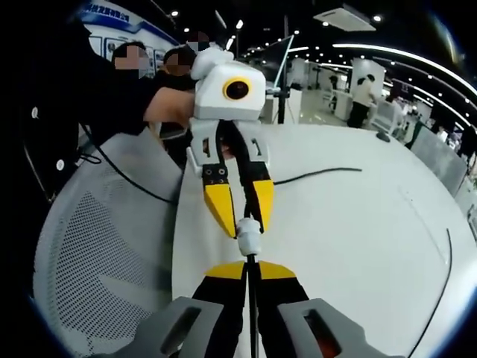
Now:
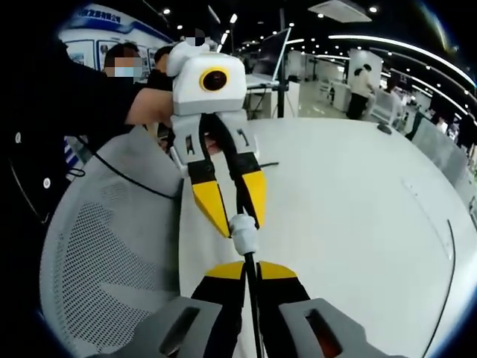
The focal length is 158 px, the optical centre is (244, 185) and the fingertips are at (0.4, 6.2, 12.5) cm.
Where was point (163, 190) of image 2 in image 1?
[160, 193]
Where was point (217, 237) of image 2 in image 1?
[222, 237]
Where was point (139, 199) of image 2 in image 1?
[136, 199]
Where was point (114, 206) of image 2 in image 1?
[113, 204]
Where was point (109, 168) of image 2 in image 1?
[110, 165]
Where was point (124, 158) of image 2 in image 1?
[126, 156]
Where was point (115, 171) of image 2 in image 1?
[115, 169]
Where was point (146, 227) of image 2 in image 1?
[142, 226]
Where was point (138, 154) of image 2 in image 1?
[139, 153]
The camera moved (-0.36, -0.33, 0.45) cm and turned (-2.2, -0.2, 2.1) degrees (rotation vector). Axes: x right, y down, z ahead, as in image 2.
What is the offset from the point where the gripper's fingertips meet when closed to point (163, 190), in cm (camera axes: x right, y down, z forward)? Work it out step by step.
Match in image 1: (160, 193)
Lens distortion: small
Without the rotation = (160, 193) rotated by (2.2, 0.2, -2.1) degrees = (161, 190)
Parallax in x = 161 - 163 = -2 px, too small to triangulate
Depth by eye ≈ 27.1 cm
Right of the camera ≈ -15.3 cm
Down from the camera ≈ 1.0 cm
From the fingertips = (right, down, depth) - fingertips = (-15.3, 1.0, 27.1) - (0.4, 6.2, 12.5) = (-15.7, -5.2, 14.6) cm
Between the fingers? no
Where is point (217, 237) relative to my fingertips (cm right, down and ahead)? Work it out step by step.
Match in image 1: (222, 237)
Lens distortion: small
Without the rotation = (222, 237) rotated by (2.2, 0.2, -2.1) degrees = (225, 231)
Parallax in x = 225 - 217 = 8 px, too small to triangulate
Depth by eye ≈ 23.1 cm
Right of the camera ≈ -4.2 cm
Down from the camera ≈ 8.1 cm
From the fingertips = (right, down, depth) - fingertips = (-4.2, 8.1, 23.1) - (0.4, 6.2, 12.5) = (-4.6, 1.9, 10.6) cm
Between the fingers? no
